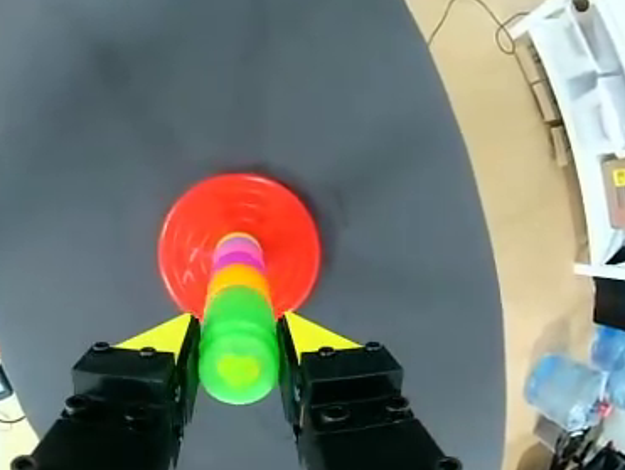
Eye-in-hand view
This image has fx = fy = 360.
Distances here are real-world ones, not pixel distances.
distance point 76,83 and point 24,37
~13.6 cm
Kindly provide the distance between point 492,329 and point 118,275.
~47.9 cm
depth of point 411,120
~40.4 cm
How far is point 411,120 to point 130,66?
~34.5 cm
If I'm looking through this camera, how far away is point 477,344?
~43.4 cm
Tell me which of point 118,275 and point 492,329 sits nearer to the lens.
Point 118,275
